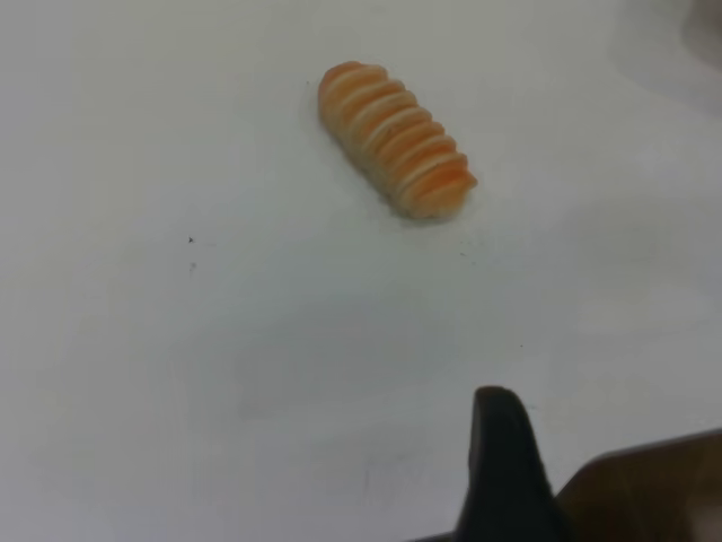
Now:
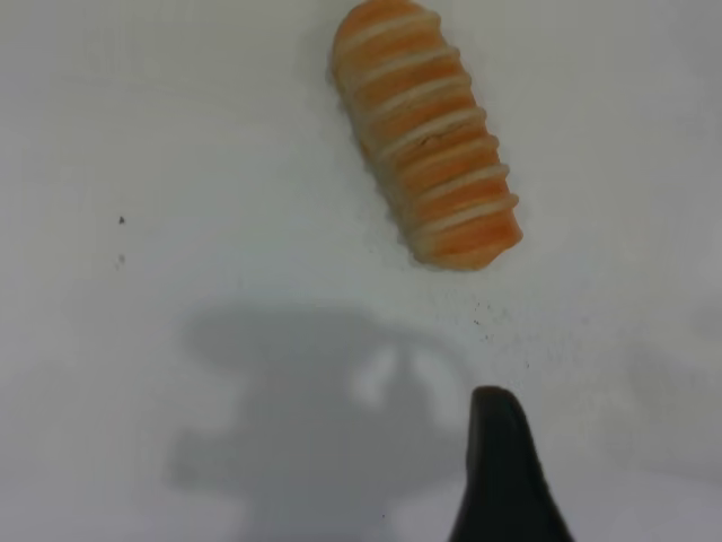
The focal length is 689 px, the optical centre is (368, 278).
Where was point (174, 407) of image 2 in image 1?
[255, 352]
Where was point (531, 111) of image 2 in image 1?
[467, 123]
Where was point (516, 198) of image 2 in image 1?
[463, 155]
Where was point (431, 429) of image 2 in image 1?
[449, 332]
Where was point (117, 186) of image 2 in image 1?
[194, 223]
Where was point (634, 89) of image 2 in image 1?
[535, 96]
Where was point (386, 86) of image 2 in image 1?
[356, 105]
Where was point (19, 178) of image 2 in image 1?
[128, 231]
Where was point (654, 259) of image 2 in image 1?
[585, 191]
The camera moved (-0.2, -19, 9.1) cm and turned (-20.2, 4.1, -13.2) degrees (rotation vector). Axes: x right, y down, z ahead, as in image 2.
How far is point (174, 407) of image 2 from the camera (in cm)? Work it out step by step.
Match in image 1: (255, 352)
Lens distortion: small
Corrected for the turn = (255, 352) rotated by (20.2, -4.1, 13.2) degrees = (213, 71)
Shift in y = 71 − 407 = -336 px
Pixels from centre = 71 − 278 = -207 px
Depth = (focal length × move down − pixels from centre × move ahead) / shift = (689 × (-19) − (-207) × 9.1) / (-336) = (-13091 − (-1883.7)) / (-336) = -11207.3 / (-336) = 33.4 cm
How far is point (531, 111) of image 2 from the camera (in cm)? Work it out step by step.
Match in image 1: (467, 123)
Lens distortion: small
Corrected for the turn = (467, 123) rotated by (20.2, -4.1, 13.2) degrees = (496, -135)
Shift in y = -135 − 111 = -246 px
Pixels from centre = -135 − 278 = -413 px
Depth = (focal length × move down − pixels from centre × move ahead) / shift = (689 × (-19) − (-413) × 9.1) / (-246) = (-13091 − (-3758.3)) / (-246) = -9332.7 / (-246) = 37.9 cm
